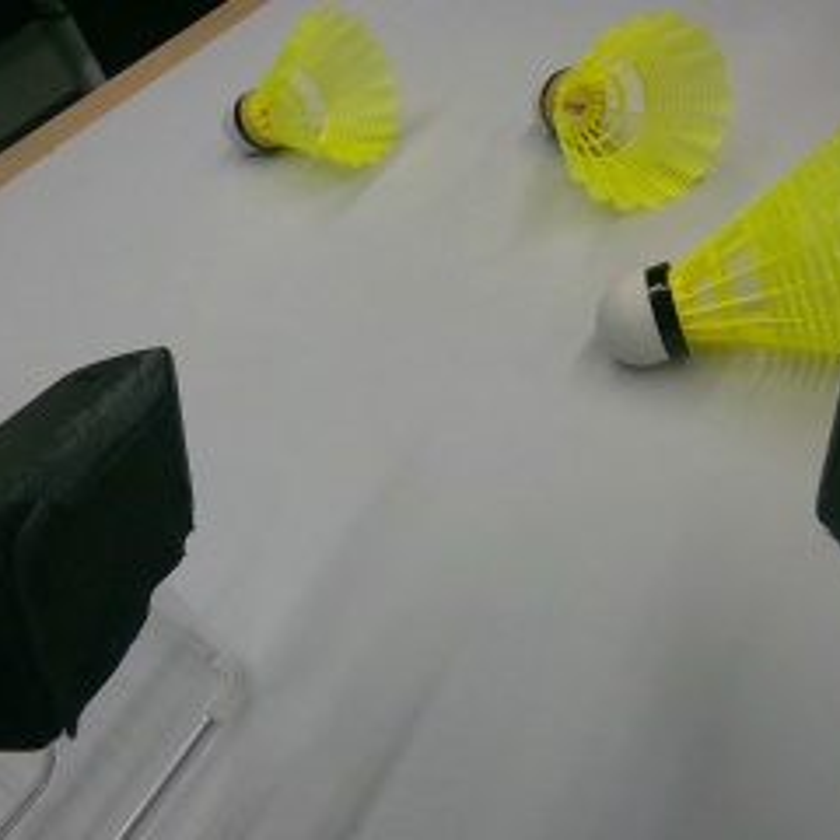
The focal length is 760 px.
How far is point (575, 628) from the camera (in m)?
0.176
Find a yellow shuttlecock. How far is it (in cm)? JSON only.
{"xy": [316, 110], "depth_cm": 35.9}
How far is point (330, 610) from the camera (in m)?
0.192
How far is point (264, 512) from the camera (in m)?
0.219
